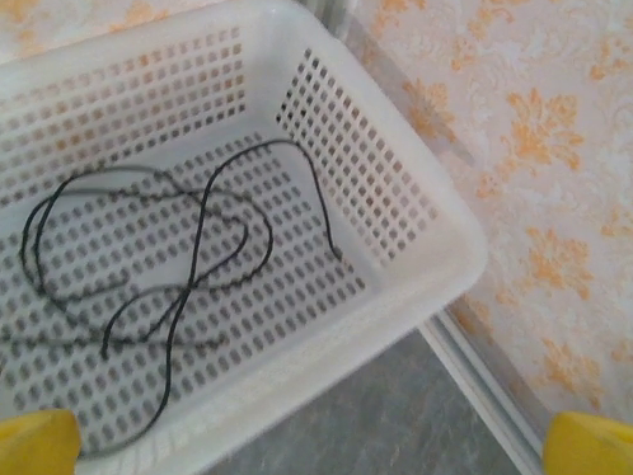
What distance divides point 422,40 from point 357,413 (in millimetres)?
268

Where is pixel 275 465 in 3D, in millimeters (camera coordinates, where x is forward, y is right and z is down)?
(333, -28, 155)

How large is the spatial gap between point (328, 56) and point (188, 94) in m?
0.11

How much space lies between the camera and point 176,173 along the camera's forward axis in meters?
0.41

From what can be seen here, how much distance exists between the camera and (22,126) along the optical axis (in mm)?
331

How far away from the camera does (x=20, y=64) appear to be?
0.31 meters

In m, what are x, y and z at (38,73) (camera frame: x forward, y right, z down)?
(0.314, -0.176, -0.104)

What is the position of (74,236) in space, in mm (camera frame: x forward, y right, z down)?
(368, -181, -1)

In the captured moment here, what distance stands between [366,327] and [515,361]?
0.659ft

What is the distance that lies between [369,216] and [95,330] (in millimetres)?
216

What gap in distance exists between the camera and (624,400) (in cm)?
33.6

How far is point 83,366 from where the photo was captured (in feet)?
1.09

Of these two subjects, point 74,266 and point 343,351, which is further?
point 74,266

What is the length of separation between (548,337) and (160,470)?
28.9cm

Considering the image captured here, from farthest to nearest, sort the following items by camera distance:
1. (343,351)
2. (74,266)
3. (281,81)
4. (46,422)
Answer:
(281,81), (74,266), (343,351), (46,422)

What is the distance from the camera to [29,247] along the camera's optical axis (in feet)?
1.18

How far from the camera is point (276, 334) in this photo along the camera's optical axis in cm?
36.6

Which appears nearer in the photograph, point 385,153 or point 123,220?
point 385,153

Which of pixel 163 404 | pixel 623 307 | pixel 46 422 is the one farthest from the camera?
pixel 163 404

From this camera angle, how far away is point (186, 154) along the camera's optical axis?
16.32 inches

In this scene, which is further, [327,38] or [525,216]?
[327,38]

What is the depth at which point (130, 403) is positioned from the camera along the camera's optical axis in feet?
1.07

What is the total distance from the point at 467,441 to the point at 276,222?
222 millimetres
